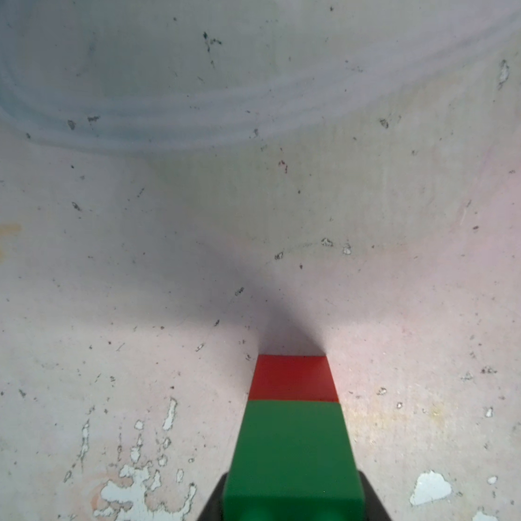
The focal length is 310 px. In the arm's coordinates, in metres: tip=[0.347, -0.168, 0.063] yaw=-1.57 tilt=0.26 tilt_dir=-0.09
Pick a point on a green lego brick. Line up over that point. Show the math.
Green lego brick: pixel (293, 458)
Where the gripper would land: (289, 387)
Error right in the image: about 0.000 m
Error up in the image: about 0.016 m (as if seen from straight overhead; perspective puts the point's pixel below the landing spot)
Image right, in the arm's axes = (cos(yaw), sin(yaw)) = (cos(-1.57), sin(-1.57)) = (0.001, -1.000)
Image up, in the arm's axes = (-sin(yaw), cos(yaw)) = (1.000, 0.001)
Move = error right * image right + error up * image up = 0.000 * (0.001, -1.000) + 0.016 * (1.000, 0.001) = (0.016, 0.000) m
Target = tip + move = (0.347, -0.168) + (0.016, 0.000) = (0.363, -0.168) m
Distance to move = sqrt(0.016^2 + 0.000^2) = 0.016 m
Lined up to begin with (within 0.02 m)? 0.016 < 0.02, so yes
